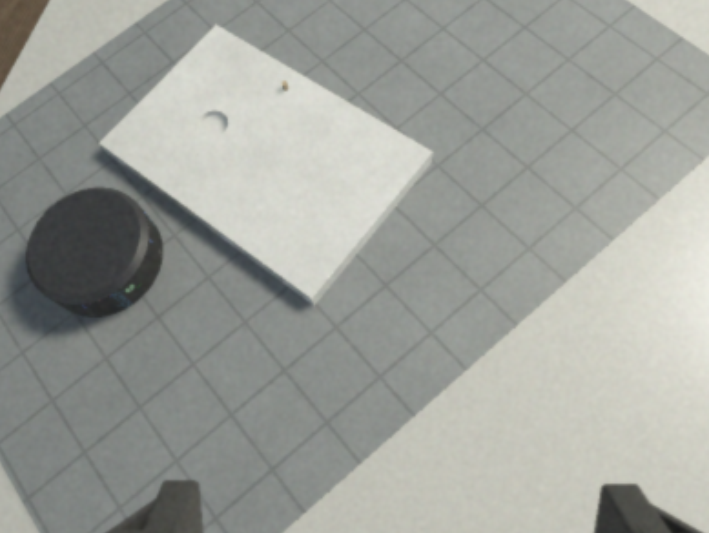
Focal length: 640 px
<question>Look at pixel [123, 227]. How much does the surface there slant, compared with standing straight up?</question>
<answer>90 deg.</answer>
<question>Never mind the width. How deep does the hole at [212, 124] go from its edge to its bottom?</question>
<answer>5 mm.</answer>
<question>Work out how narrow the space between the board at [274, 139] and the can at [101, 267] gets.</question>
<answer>20 mm.</answer>
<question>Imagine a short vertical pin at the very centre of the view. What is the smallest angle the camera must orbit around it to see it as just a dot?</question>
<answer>23 deg.</answer>
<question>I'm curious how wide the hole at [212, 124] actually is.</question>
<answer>24 mm.</answer>
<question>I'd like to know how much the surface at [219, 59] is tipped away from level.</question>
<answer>0 deg.</answer>
